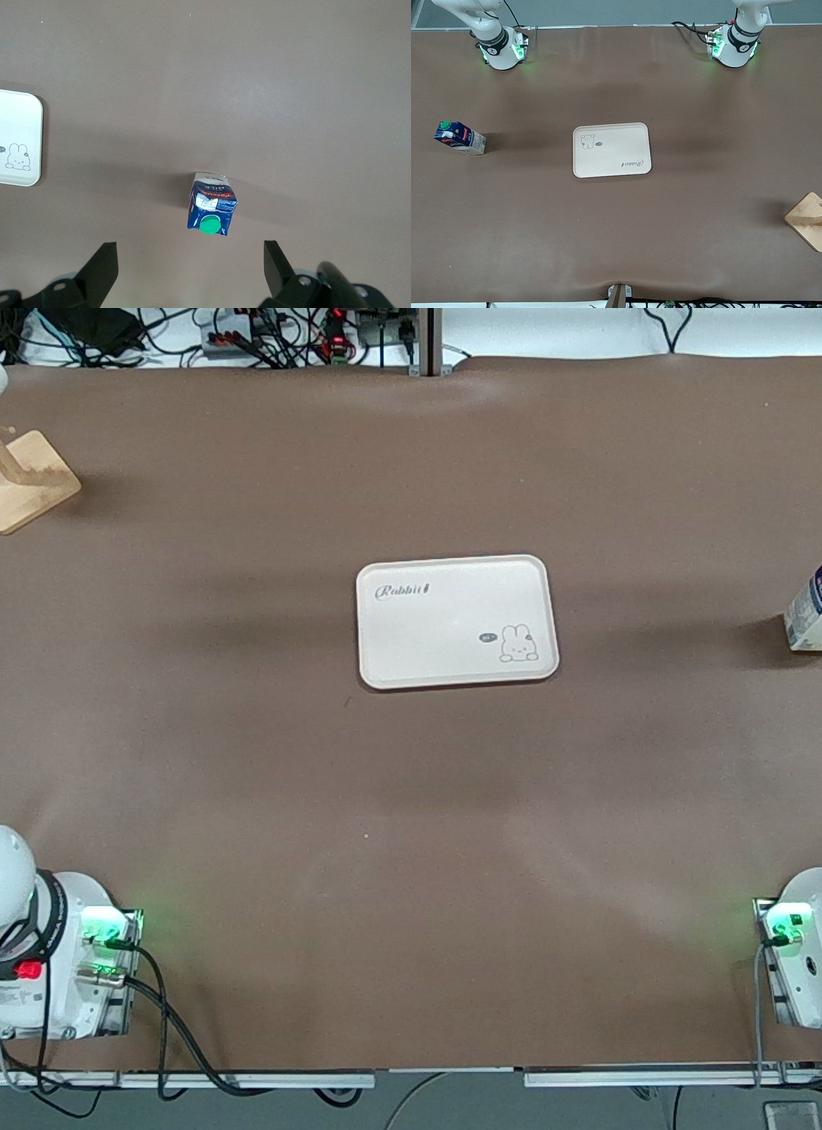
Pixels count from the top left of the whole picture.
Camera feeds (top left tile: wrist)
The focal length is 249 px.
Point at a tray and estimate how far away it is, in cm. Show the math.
Location: (20, 138)
Opposite edges: (21, 92), (21, 185)
Size in the image = 185 − 92 = 93 px
Actual size ≈ 22.1 cm
Distance = focal length × actual size / size in the image = 249 × 22.1 / 93 = 59.2 cm
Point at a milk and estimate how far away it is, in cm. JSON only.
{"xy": [210, 208], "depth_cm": 39.3}
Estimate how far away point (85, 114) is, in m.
0.57
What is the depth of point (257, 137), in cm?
57.7
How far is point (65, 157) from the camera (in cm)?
59.0
